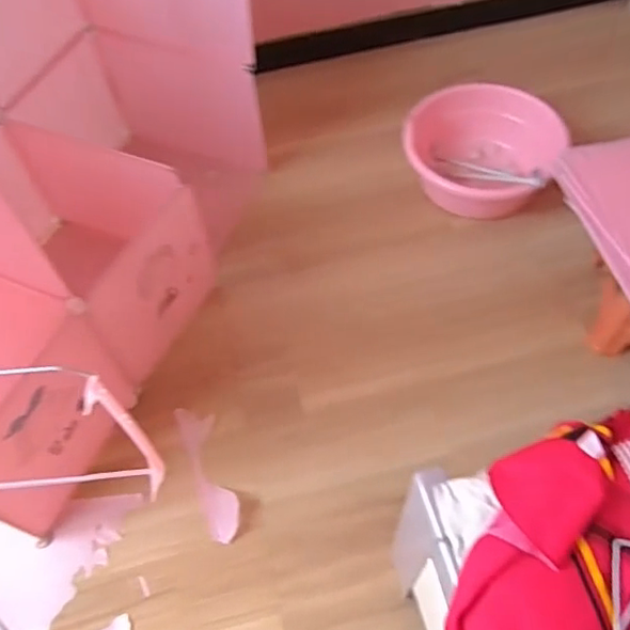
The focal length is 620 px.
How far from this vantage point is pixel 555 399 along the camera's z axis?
153.3 cm

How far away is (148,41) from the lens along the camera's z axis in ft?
5.317

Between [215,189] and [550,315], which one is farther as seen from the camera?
[215,189]

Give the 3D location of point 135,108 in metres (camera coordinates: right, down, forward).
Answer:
(-0.523, -0.601, 1.806)

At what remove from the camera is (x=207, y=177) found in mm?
1877

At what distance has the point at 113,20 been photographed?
1581 millimetres

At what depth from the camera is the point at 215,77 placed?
164.1 cm

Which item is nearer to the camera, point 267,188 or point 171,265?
point 171,265

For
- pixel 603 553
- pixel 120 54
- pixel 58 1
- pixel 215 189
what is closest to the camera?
pixel 603 553

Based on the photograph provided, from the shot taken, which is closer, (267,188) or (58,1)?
(58,1)

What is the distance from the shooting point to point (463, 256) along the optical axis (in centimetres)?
165.5

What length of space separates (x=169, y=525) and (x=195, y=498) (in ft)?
0.244

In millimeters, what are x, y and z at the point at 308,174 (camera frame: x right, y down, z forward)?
(-20, -409, 1812)

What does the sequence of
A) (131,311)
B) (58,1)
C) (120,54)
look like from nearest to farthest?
1. (131,311)
2. (58,1)
3. (120,54)

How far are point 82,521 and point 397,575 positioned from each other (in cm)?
64.5

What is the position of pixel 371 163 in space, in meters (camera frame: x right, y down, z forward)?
(0.169, -0.455, 1.873)

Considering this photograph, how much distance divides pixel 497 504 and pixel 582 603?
0.443 feet

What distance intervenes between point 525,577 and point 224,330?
1.012 meters

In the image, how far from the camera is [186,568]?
4.025 feet

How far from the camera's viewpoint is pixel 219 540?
4.087 ft

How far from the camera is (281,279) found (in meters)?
1.705

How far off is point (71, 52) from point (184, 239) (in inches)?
25.41

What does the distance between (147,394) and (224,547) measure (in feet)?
1.238
